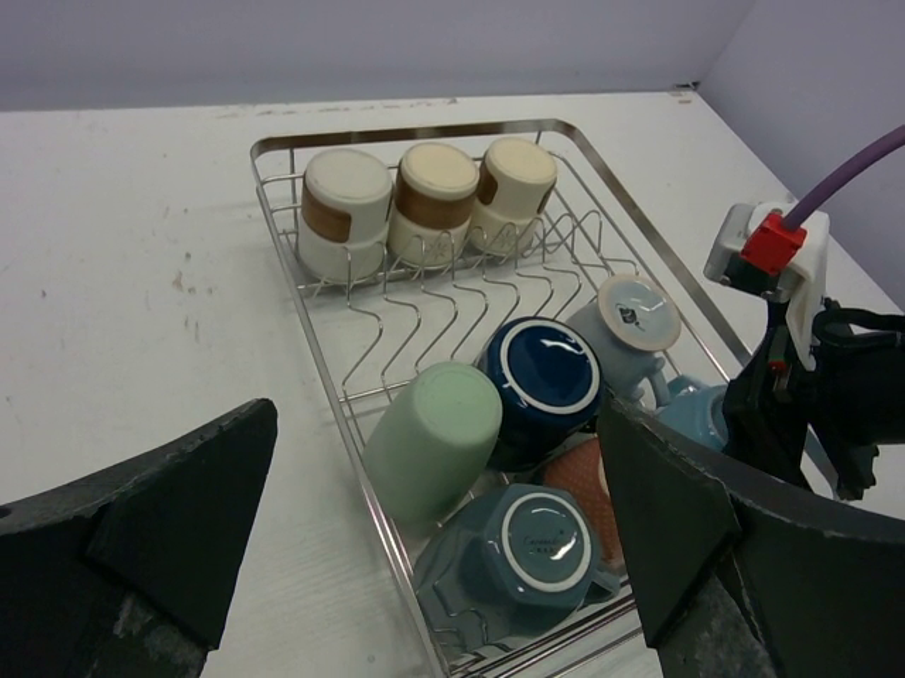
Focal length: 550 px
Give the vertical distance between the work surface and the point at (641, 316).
Its height is 116 millimetres.

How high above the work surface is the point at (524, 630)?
Its height is 114 millimetres.

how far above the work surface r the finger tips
The tips are 258 millimetres up.

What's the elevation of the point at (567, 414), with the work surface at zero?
It's 113 millimetres up.

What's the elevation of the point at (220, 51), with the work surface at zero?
Its height is 41 millimetres.

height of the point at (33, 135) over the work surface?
It's 0 millimetres up.

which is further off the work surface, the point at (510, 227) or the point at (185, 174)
The point at (510, 227) is higher.

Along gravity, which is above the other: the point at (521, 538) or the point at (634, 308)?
The point at (521, 538) is higher.

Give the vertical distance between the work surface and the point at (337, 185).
Its height is 113 millimetres.

